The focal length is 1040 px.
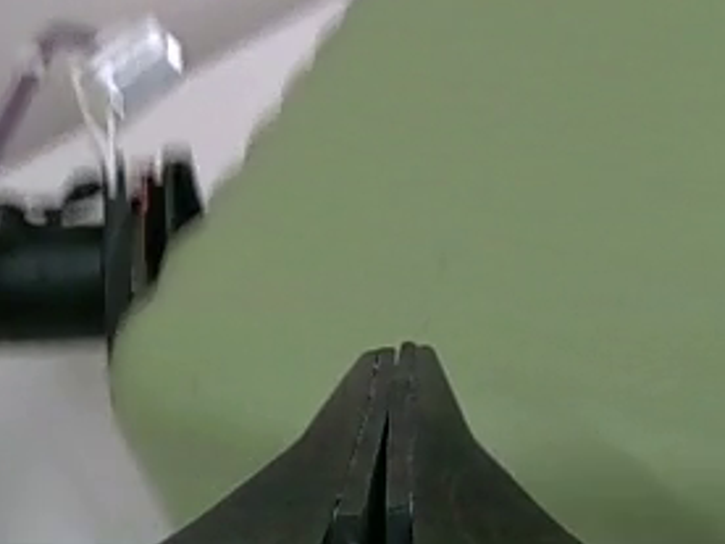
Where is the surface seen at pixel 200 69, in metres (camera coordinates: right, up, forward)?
(-0.122, 0.154, 0.793)

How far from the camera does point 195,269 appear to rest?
0.972 feet

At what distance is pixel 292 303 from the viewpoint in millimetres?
273

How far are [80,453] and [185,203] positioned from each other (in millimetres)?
206

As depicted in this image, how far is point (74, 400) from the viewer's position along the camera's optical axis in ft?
1.956

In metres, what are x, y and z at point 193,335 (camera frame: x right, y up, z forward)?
(-0.045, -0.017, 0.283)

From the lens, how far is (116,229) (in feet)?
1.342

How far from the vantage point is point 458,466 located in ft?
0.328

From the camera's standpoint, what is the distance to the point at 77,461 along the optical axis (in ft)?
1.853

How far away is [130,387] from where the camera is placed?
290mm

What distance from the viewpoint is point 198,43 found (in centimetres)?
88.9

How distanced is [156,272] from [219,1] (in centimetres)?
52.0

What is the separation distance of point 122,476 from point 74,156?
0.290m

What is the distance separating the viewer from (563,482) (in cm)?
23.9

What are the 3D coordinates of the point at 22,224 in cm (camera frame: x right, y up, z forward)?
(-13.3, 1.9, 41.8)
